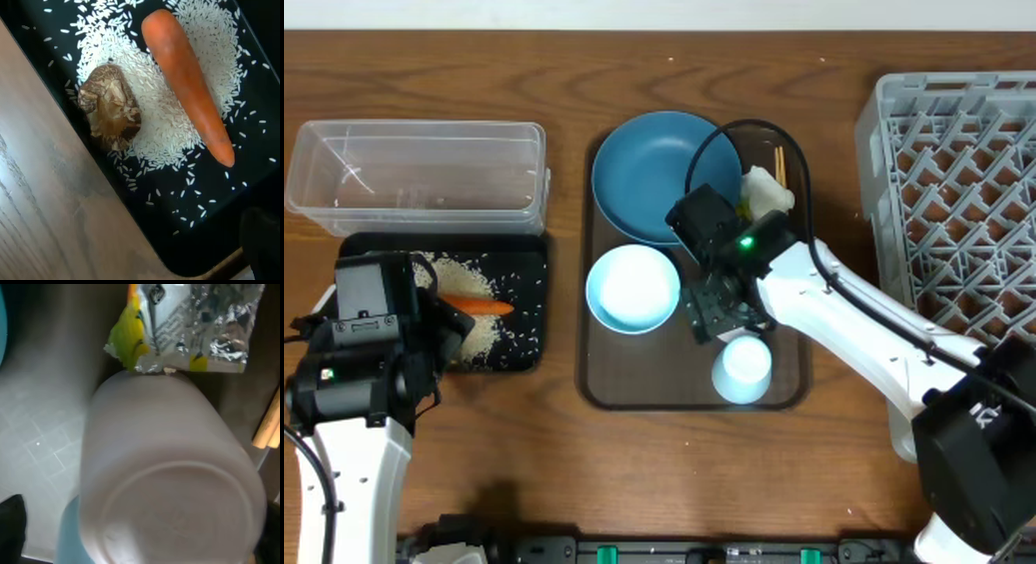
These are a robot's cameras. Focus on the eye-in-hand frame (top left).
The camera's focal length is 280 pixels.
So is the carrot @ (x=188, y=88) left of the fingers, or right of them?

right

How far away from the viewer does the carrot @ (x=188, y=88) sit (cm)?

21.7

